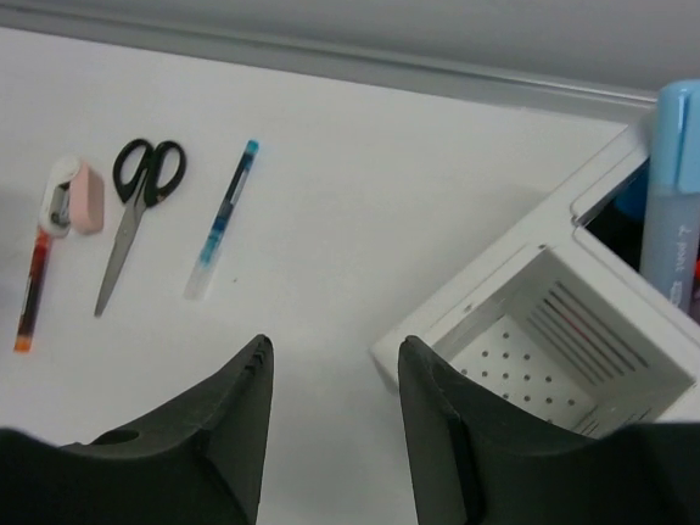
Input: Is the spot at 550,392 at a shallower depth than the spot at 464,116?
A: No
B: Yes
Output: B
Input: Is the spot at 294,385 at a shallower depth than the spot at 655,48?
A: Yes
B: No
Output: A
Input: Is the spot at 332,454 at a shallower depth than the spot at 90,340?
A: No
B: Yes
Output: B
